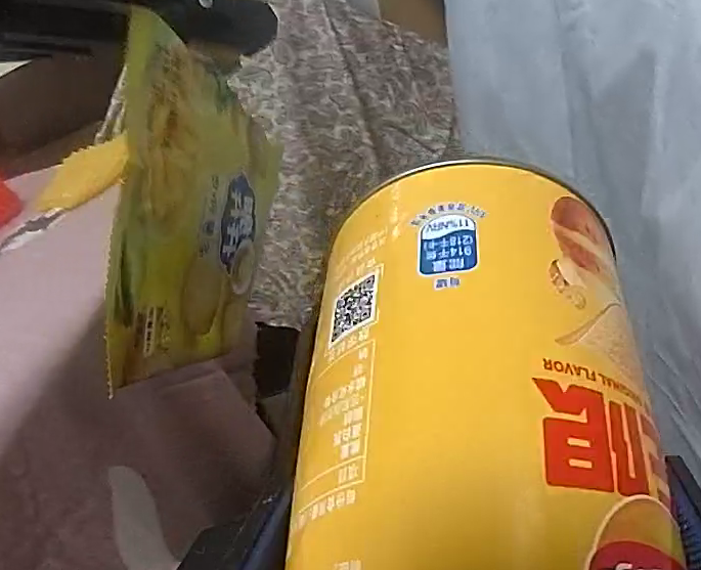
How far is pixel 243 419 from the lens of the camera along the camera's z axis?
0.403 metres

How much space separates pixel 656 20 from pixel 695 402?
7.87 inches

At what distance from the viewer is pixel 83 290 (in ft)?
1.025

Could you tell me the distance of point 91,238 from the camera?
15.00 inches

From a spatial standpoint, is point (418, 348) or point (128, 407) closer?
point (418, 348)

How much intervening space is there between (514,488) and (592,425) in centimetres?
1.6

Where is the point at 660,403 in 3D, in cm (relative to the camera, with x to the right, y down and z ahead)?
(18.1, 7.1, 33.5)

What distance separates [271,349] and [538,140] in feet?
2.319

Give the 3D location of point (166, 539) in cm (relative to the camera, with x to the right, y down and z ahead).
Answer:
(-9.7, 12.4, 28.9)

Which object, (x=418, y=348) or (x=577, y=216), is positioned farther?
(x=577, y=216)

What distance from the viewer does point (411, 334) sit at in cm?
9.9

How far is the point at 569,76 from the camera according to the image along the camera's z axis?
39.1 cm

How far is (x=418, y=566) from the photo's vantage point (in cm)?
7.4

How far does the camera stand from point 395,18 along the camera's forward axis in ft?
4.133

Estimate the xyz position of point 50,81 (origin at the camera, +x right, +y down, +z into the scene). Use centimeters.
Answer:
(-43.4, -28.0, 78.4)

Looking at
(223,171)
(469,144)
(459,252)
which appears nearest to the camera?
(459,252)

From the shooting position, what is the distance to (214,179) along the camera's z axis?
0.706ft

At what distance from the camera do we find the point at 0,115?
808 mm

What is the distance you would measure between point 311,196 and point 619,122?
24.10 inches

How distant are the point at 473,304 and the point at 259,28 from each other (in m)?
0.162

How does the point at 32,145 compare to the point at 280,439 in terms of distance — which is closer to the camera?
the point at 280,439

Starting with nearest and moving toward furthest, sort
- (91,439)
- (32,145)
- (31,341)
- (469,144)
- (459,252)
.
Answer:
(459,252) → (91,439) → (31,341) → (469,144) → (32,145)

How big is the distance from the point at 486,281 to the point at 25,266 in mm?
374
